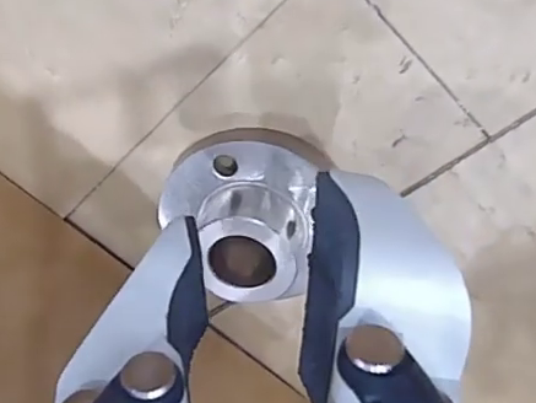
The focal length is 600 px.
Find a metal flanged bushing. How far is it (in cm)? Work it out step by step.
Location: (245, 183)
Edge pixels: (222, 298), (253, 129)
Size in the image = √((253 − 222)² + (298 − 129)²) = 172 px
Actual size ≈ 5.1 cm
Depth = focal length × actual size ÷ size in the image = 600 × 5.1 ÷ 172 = 17.8 cm
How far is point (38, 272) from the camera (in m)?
0.179
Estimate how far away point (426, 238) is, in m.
0.101
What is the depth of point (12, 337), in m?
0.163
